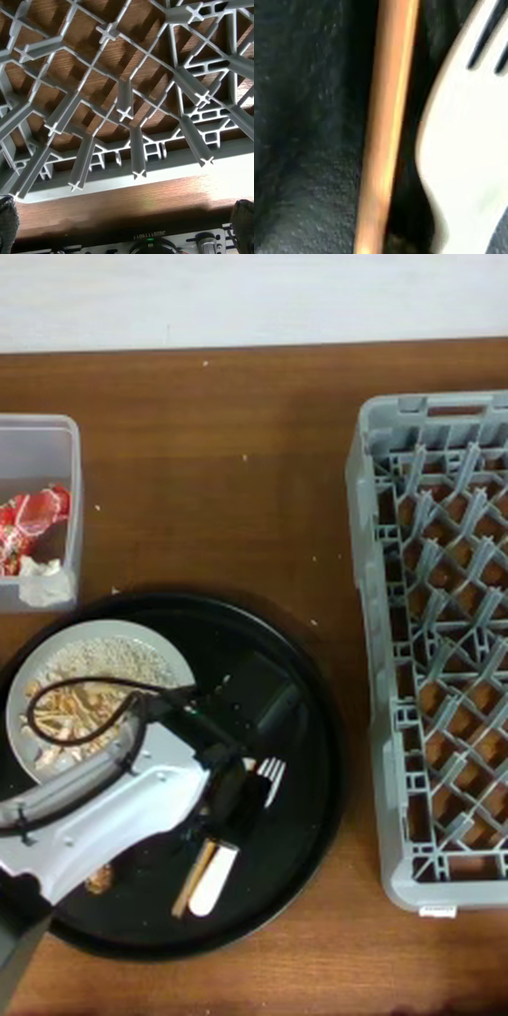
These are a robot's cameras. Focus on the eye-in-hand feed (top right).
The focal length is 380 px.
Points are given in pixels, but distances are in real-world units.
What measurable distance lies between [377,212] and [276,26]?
47 millimetres

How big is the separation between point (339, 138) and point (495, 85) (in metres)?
0.034

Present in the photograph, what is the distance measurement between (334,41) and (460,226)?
0.164ft

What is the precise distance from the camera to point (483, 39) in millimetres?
78

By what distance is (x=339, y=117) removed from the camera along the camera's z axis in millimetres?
84

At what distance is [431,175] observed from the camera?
85 mm

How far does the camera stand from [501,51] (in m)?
0.079

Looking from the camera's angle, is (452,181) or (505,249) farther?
(505,249)

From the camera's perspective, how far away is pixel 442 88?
79mm

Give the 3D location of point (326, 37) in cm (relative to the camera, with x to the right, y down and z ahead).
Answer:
(-1.1, -1.8, 7.6)

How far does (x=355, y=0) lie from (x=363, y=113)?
0.024 m

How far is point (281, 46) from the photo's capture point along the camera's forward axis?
0.248 feet

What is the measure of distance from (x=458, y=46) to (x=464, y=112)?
0.53 inches

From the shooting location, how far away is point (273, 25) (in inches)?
2.90

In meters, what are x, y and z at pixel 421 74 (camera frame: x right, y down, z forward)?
(0.008, -0.011, 0.081)

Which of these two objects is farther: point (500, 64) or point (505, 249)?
point (505, 249)

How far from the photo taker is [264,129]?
0.272 feet

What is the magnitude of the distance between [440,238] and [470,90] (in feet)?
0.120

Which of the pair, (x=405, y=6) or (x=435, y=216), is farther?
(x=435, y=216)

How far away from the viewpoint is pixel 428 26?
0.077 metres

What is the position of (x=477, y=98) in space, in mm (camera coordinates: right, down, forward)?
(19, -6, 80)
